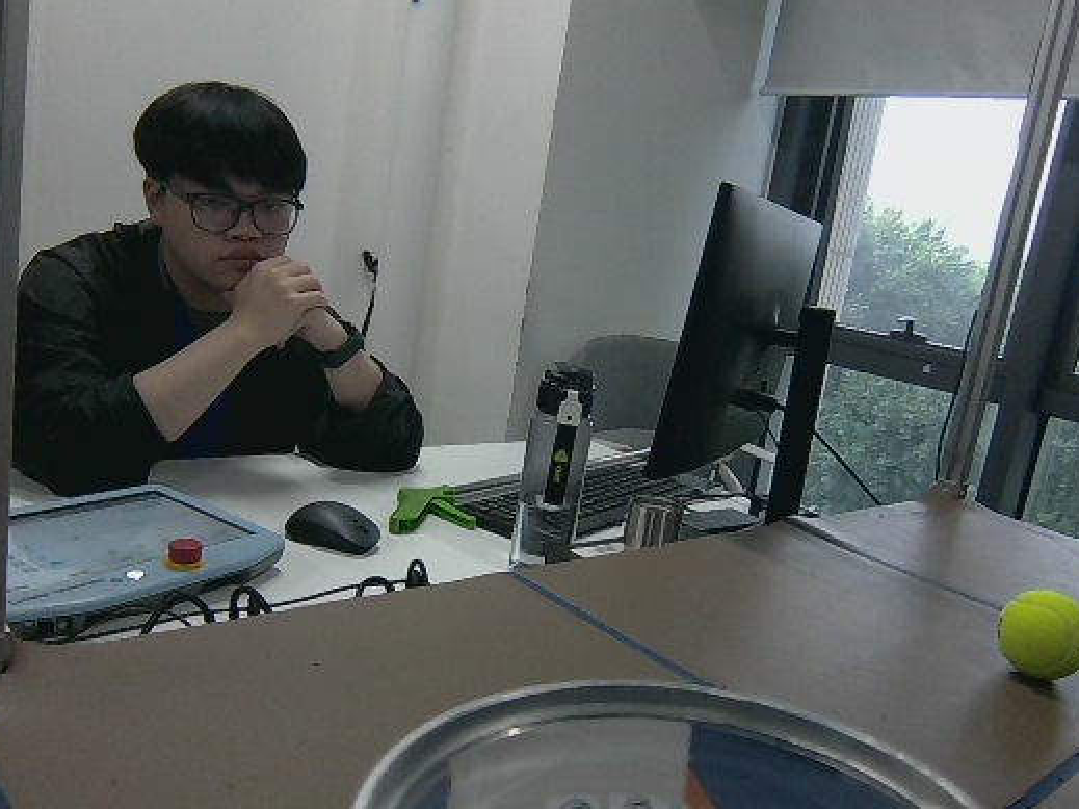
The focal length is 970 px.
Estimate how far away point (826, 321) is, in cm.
119.0
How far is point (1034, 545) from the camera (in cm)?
116.5
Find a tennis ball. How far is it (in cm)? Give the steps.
Location: (1046, 641)
Edge pixels: (1045, 591), (1045, 679)
Apparent size = 679 - 591 = 88 px
True size ≈ 6.5 cm
Distance from the camera = focal length * true size / apparent size = 970 * 6.5 / 88 = 71.6 cm
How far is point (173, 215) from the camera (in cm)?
114.4
